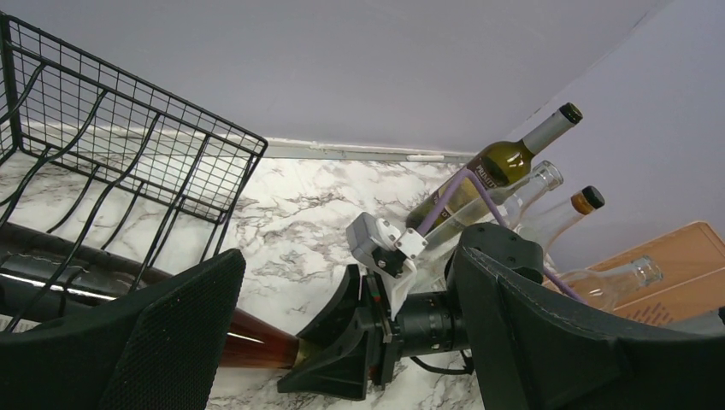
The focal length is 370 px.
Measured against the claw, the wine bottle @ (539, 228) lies right.
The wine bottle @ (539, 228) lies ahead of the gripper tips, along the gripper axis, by 203 mm.
